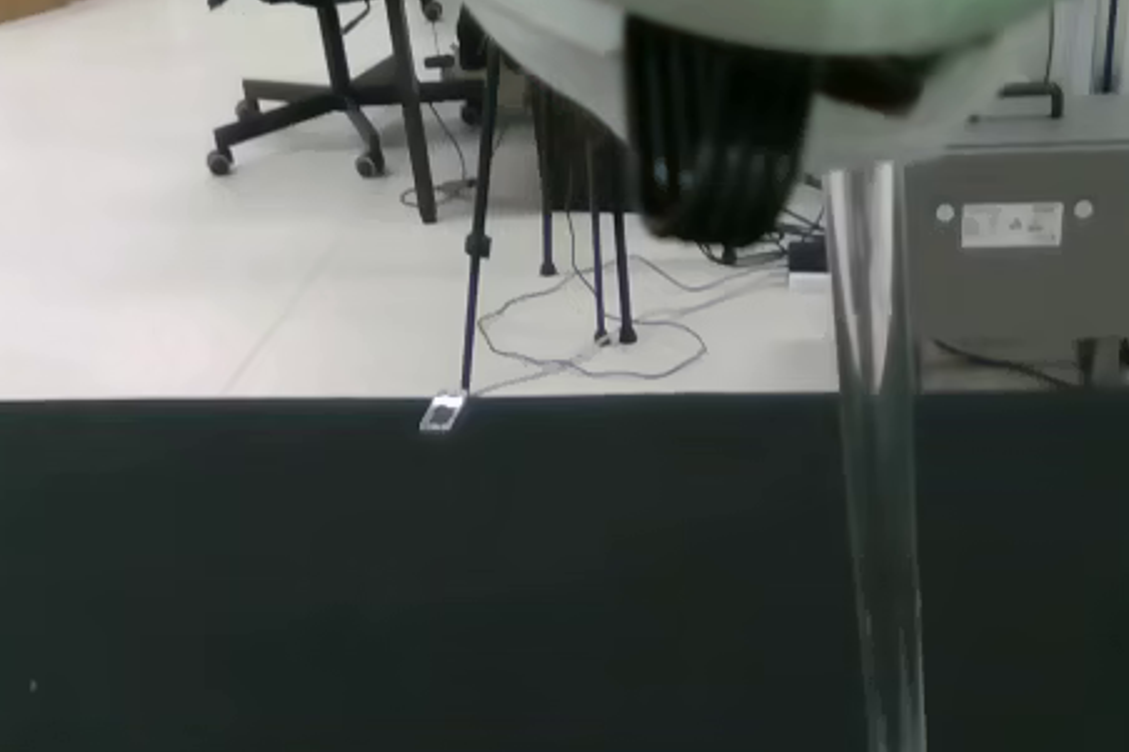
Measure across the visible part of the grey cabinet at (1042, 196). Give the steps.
Physical size: about 31.9 cm
Endpoints: (1042, 113), (1042, 338)
Size in pixels = 338 - 113 = 225 px
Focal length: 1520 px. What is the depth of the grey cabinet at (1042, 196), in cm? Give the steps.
Distance from the camera = focal length * physical size / size in pixels = 1520 * 31.9 / 225 = 215.5 cm
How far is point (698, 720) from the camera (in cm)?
62.0
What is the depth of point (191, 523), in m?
0.79
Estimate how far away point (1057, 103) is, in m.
2.26
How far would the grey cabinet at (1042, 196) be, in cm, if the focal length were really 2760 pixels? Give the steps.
Distance from the camera = focal length * physical size / size in pixels = 2760 * 31.9 / 225 = 391.3 cm
